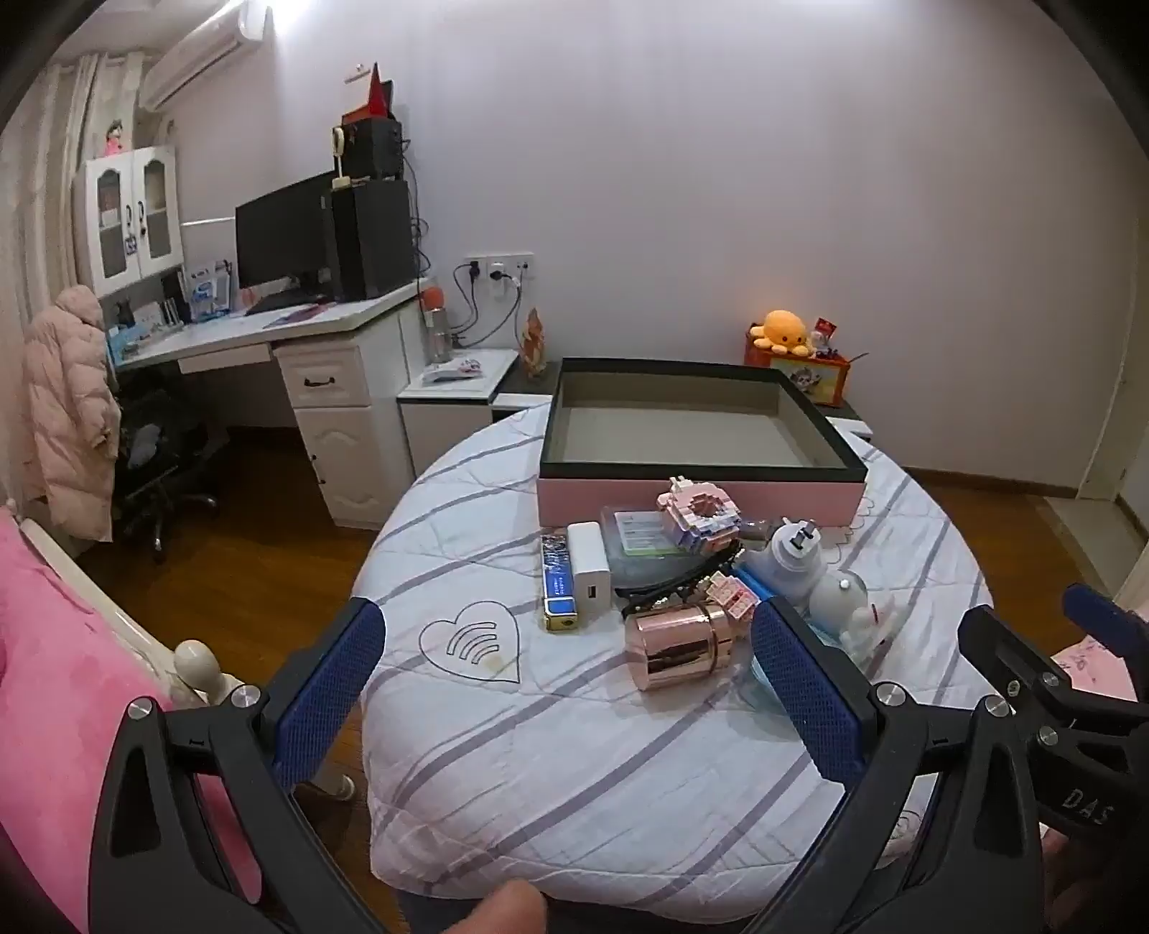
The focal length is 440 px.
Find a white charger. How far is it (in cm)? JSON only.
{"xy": [589, 579], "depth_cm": 27.5}
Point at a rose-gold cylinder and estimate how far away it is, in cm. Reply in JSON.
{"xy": [679, 651], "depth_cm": 21.9}
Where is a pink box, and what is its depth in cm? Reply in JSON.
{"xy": [599, 496], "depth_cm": 34.5}
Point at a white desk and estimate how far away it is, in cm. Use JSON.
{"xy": [302, 338], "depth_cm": 103.6}
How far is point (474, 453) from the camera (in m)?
0.45
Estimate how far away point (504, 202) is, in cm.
126.2
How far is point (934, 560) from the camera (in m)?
0.29
